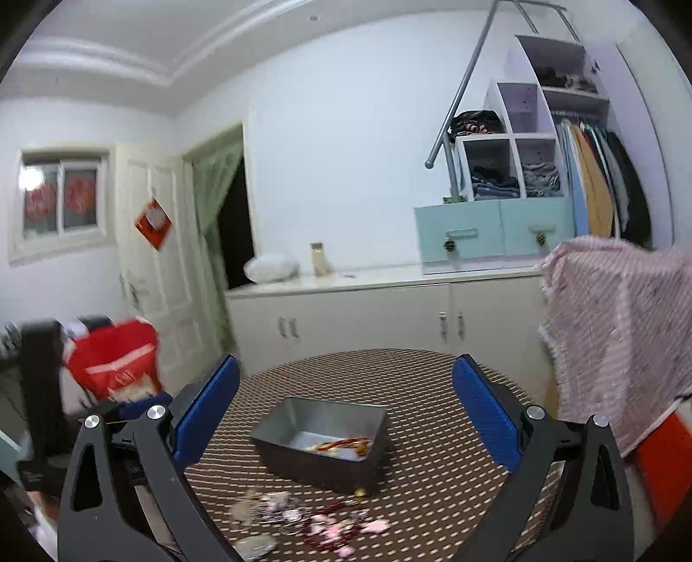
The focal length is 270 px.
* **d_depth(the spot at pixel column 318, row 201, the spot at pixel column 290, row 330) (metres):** 0.31
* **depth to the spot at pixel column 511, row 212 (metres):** 0.93
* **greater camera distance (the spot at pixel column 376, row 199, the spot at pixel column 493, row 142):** spot at pixel column 376, row 199
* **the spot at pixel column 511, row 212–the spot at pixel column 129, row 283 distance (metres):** 2.24
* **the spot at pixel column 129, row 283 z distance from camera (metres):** 1.39
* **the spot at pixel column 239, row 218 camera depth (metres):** 2.31
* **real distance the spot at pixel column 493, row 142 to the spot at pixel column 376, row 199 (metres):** 0.73
